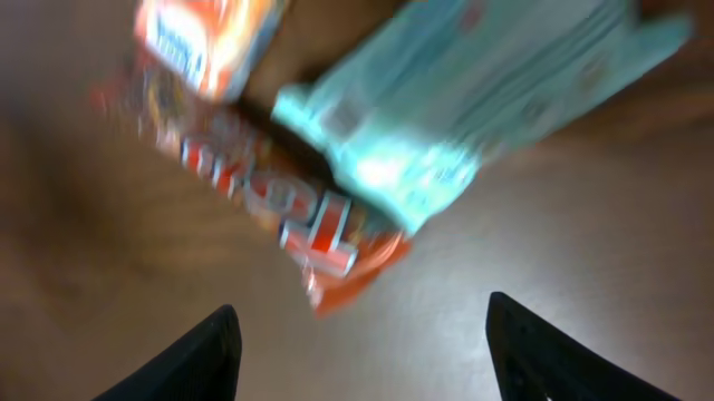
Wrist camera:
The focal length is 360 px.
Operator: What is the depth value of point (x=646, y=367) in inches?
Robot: roughly 5.9 in
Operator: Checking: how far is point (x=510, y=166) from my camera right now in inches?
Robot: roughly 5.9 in
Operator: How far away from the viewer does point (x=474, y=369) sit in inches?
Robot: roughly 6.9 in
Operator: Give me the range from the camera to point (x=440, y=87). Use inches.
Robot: roughly 4.7 in
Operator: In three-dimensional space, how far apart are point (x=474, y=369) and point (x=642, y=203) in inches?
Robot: roughly 4.1 in
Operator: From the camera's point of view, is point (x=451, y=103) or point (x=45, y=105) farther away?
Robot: point (x=45, y=105)
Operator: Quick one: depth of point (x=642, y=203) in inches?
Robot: roughly 5.4 in
